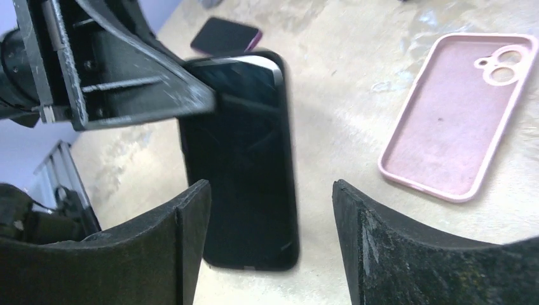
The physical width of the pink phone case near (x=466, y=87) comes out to 8.0 cm.
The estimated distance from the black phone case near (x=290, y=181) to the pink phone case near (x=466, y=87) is 18.5 cm.
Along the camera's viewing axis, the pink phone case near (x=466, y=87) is 23.6 cm out.
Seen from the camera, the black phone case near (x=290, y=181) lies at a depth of 17.3 cm.
